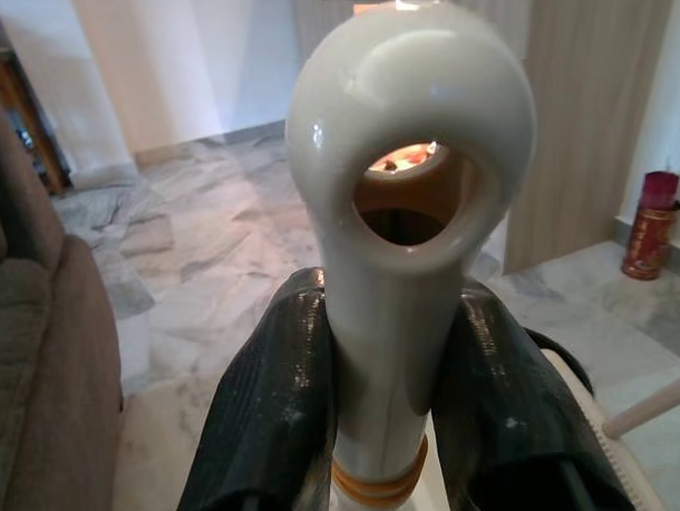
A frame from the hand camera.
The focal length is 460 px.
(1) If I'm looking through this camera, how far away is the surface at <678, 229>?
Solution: 1.255 metres
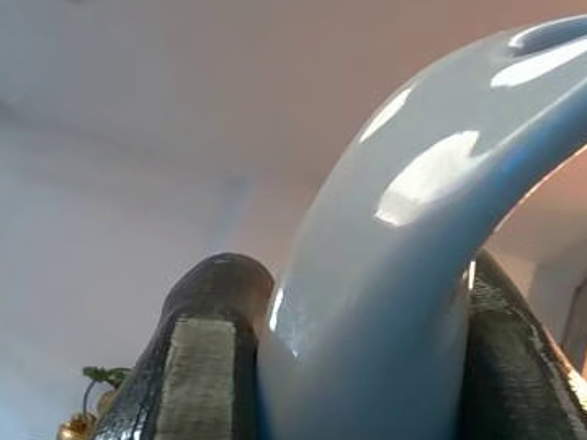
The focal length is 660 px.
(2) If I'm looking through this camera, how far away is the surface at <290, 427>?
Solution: 0.061 metres
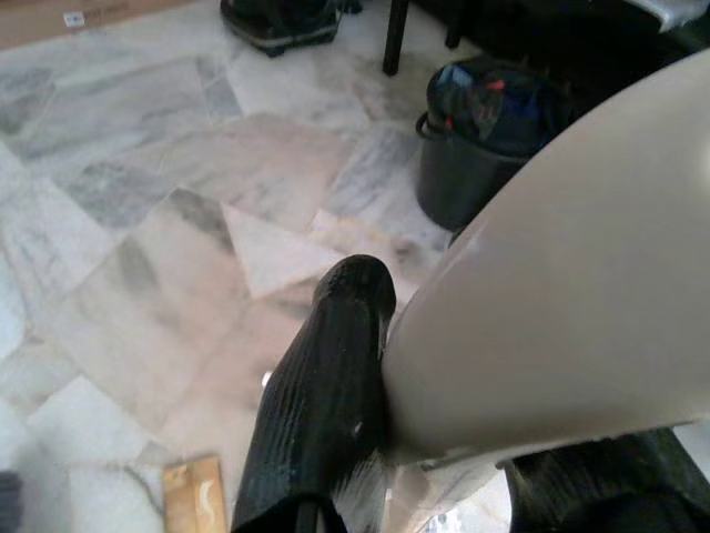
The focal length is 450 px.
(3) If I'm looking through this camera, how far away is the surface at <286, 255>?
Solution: 0.910 metres
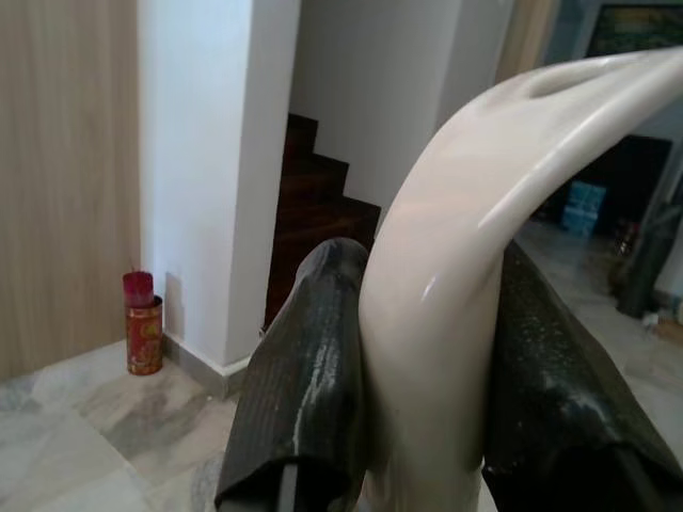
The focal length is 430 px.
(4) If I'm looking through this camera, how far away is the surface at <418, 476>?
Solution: 0.065 metres
